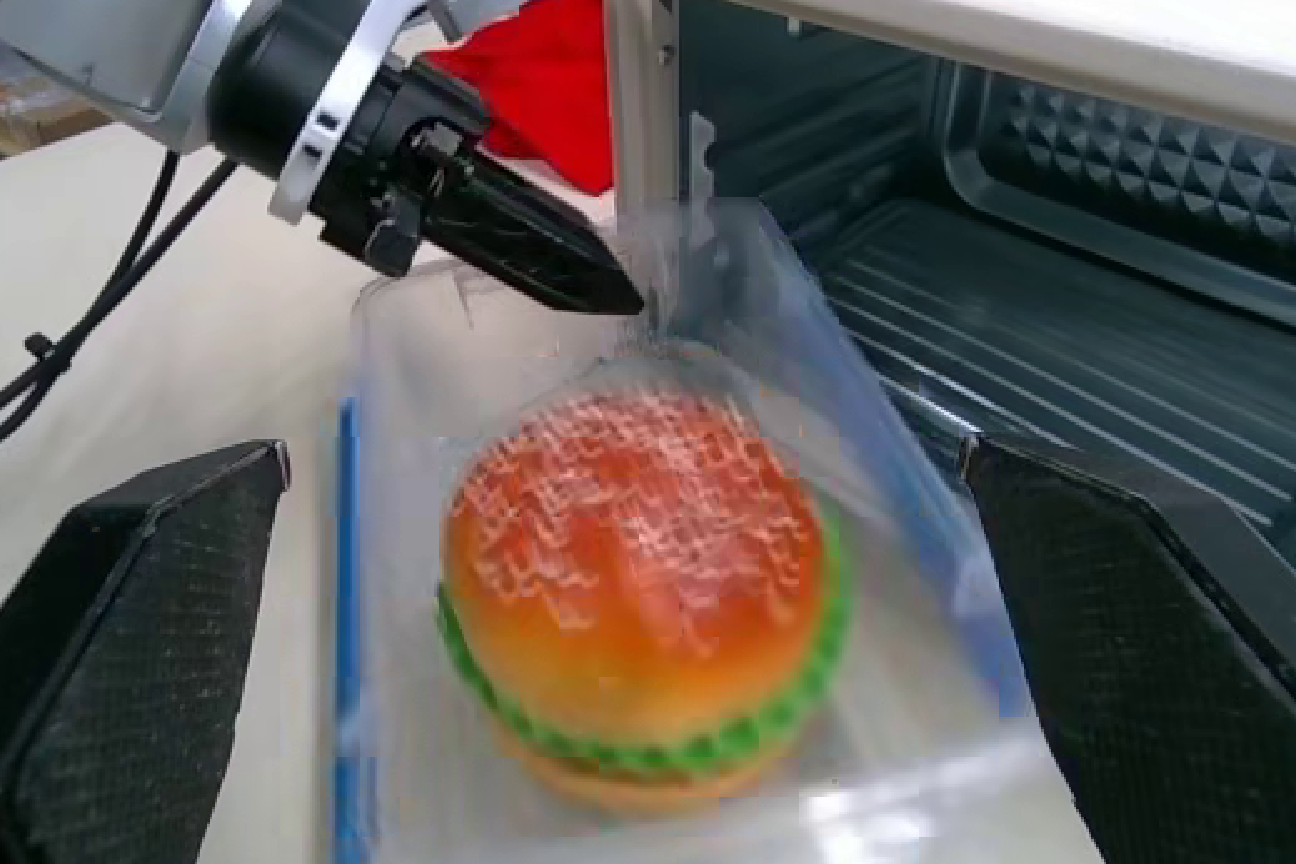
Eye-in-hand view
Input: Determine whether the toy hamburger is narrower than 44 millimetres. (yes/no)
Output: no
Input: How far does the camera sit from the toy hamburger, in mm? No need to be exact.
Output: 205 millimetres
